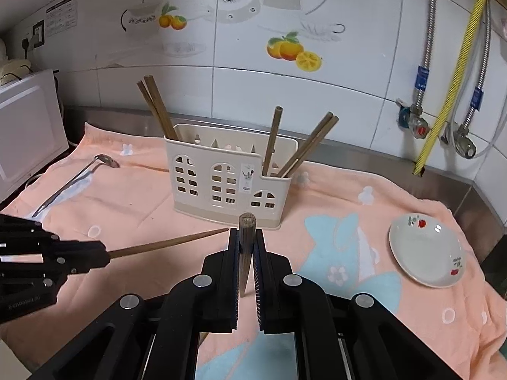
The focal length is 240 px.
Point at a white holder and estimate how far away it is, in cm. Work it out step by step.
Location: (219, 183)
Endpoints: (169, 165), (289, 186)
Size in the image = √((289 - 169)² + (186 - 165)²) = 122 px
True size ≈ 18.5 cm
Depth = focal length · true size / size in the image = 240 · 18.5 / 122 = 36.4 cm
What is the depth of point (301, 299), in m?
0.069
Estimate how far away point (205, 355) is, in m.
0.211
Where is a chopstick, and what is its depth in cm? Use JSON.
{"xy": [269, 150], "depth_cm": 27.6}
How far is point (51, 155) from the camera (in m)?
0.483
